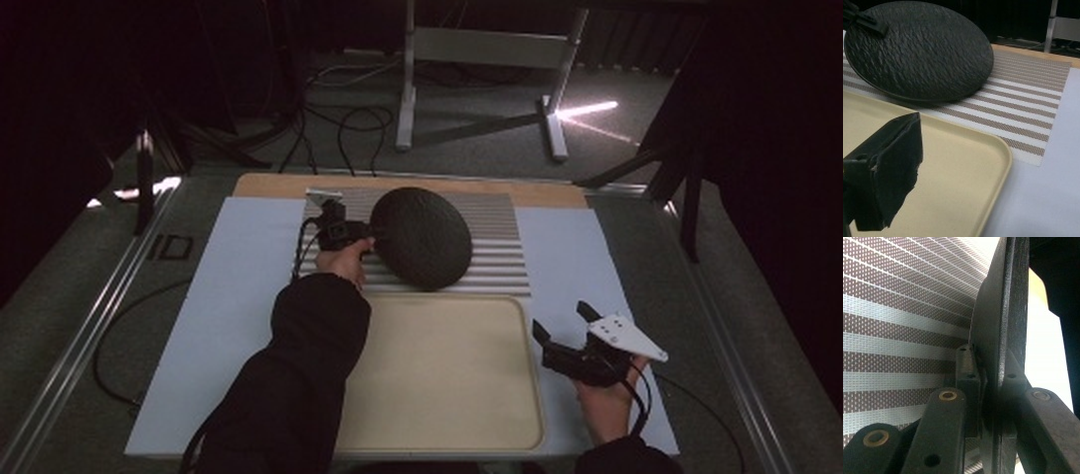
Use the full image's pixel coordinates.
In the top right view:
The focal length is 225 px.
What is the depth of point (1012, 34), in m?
2.219
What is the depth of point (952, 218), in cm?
17.6
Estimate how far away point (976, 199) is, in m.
0.189
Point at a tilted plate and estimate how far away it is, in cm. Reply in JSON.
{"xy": [919, 51], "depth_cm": 33.8}
